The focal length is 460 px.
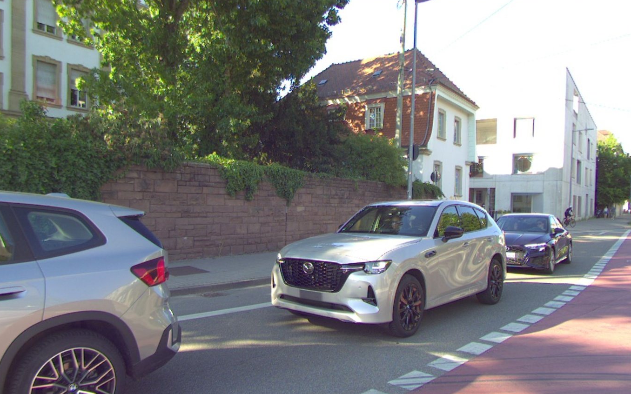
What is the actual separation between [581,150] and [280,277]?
176 feet

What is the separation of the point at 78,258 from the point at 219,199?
930 centimetres

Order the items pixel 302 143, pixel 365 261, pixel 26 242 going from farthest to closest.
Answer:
pixel 302 143, pixel 365 261, pixel 26 242

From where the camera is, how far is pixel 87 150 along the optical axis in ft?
30.6

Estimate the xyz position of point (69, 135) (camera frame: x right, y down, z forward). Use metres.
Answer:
(-5.21, -1.25, 9.42)

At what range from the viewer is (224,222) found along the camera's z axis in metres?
12.4

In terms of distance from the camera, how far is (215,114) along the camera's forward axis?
14.7 meters

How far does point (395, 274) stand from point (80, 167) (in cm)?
704

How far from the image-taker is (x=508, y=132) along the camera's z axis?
45697 millimetres

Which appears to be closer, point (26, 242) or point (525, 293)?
point (26, 242)

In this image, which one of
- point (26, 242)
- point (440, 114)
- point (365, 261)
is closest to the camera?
point (26, 242)

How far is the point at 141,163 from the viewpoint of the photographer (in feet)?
34.4

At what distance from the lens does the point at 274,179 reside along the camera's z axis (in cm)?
1397

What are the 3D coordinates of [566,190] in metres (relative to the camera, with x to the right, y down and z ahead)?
(22.40, -0.58, 43.45)

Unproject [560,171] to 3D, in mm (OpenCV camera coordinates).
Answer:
(21767, -2124, 43161)

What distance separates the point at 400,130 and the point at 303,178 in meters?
10.5

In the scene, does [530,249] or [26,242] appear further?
[530,249]

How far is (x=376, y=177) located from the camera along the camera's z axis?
1978 cm

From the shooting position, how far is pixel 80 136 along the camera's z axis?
9916 mm

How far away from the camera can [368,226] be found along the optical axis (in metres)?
6.82

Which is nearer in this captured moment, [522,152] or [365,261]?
[365,261]

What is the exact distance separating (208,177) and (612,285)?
9.22 metres

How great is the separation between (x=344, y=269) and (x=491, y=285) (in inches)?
134
